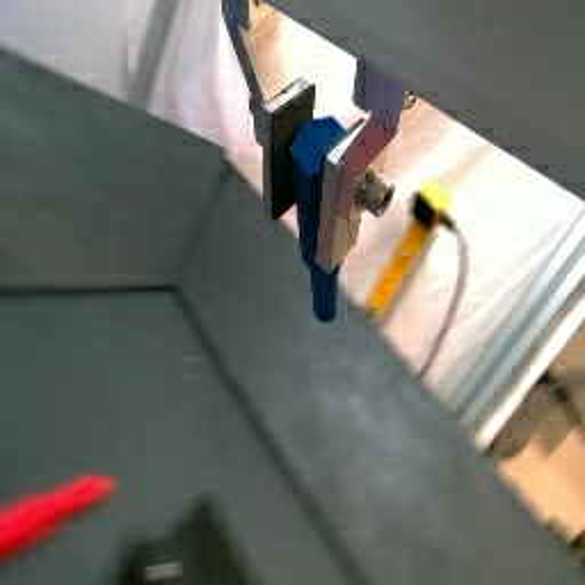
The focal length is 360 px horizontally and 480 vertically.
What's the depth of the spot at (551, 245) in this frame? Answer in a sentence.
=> I'd estimate 50.5 cm.
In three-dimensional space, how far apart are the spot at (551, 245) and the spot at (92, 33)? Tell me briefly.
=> 103.1 cm
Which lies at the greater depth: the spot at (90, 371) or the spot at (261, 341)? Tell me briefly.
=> The spot at (261, 341), I'd say.
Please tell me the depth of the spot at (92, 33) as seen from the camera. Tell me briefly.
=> Close to 87.8 cm.
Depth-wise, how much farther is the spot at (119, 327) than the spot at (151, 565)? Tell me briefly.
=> Roughly 17.0 cm farther from the camera.
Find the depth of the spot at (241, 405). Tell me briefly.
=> Around 50.4 cm.
